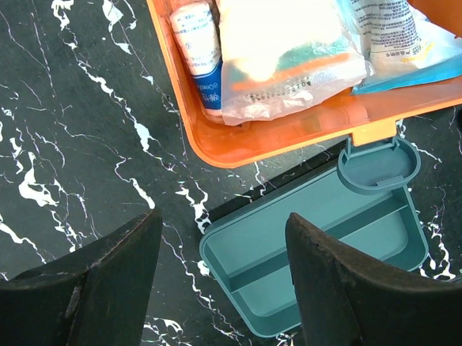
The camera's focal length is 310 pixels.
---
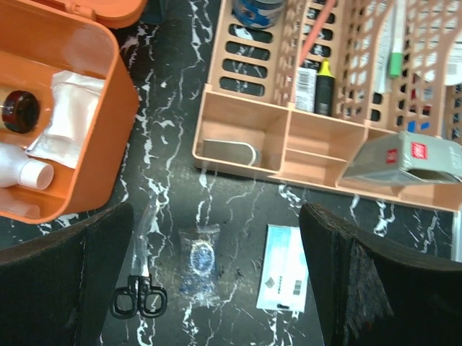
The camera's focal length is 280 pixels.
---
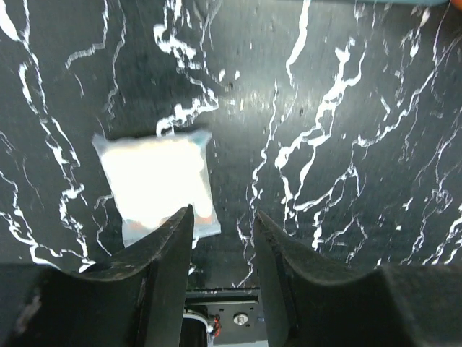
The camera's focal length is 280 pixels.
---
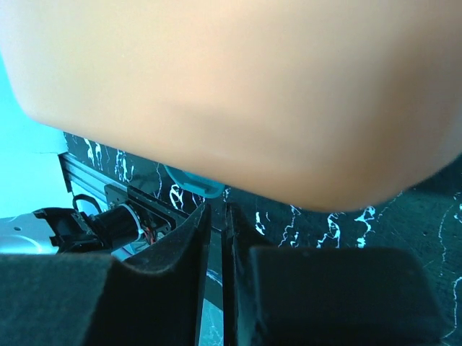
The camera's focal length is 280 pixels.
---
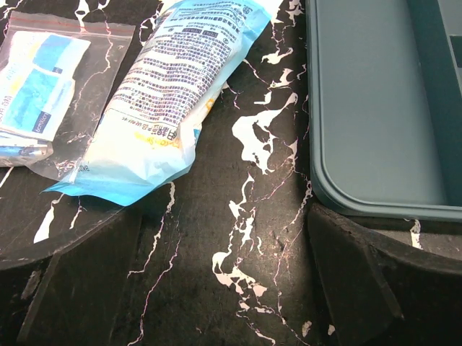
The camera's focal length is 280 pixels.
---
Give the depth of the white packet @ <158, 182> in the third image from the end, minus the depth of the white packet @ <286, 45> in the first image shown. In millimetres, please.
42
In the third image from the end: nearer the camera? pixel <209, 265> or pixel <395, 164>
pixel <395, 164>
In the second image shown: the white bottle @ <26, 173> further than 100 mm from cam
yes
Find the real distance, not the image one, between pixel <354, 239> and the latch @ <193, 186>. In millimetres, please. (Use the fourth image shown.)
172
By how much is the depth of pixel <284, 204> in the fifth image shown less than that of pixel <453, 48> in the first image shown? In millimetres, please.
75
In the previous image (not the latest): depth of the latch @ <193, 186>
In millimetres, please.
317
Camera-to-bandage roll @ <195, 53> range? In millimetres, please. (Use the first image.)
220
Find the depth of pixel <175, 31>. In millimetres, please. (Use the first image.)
215
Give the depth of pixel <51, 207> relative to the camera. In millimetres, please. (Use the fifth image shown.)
159
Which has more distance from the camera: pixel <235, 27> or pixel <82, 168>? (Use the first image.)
pixel <82, 168>
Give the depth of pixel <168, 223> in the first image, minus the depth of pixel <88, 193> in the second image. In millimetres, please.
89
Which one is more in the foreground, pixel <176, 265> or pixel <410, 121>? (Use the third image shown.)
pixel <176, 265>
